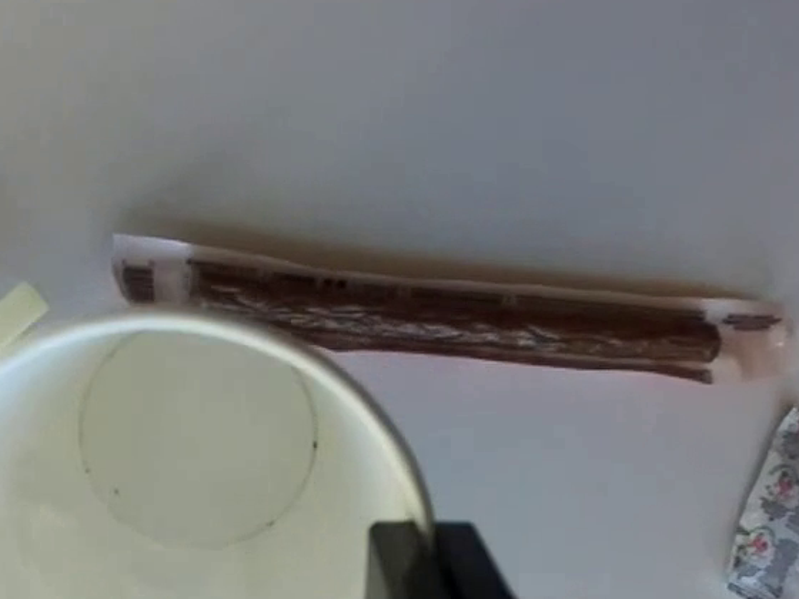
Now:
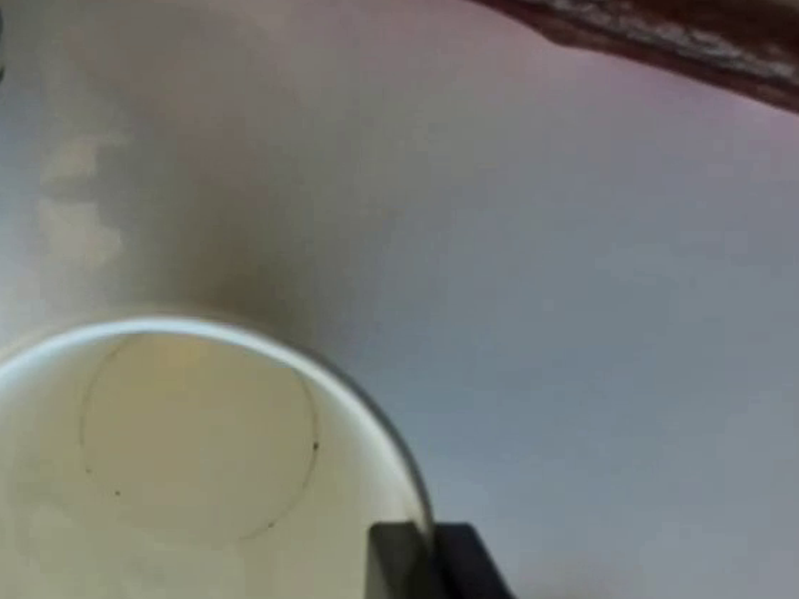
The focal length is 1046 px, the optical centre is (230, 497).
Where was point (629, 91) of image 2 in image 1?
[393, 369]
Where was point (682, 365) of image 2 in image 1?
hidden
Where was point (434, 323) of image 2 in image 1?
hidden
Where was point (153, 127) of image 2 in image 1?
hidden
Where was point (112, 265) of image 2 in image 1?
hidden
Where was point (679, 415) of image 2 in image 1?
hidden
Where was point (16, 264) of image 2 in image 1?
out of view
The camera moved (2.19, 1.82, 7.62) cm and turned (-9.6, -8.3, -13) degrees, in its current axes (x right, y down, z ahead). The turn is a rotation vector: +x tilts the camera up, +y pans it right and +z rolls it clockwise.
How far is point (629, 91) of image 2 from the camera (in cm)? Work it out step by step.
In image 1: (393, 369)
Lens distortion: small
With the camera's turn undone = (393, 369) rotated by (9.6, 8.3, 13) degrees = (608, 240)
Parallax in y = 240 - 91 = 149 px
Pixels from centre = 240 - 497 = -257 px
Depth = (focal length * move down - pixels from centre * move ahead) / parallax = (1046 * 1.82 - (-257) * 7.62) / 149 = (1903.72 - (-1958.34)) / 149 = 3862.06 / 149 = 25.9 cm
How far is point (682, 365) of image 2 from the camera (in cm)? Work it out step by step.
In image 1: hidden, so can't triangulate
Depth by eye ≈ 28.1 cm
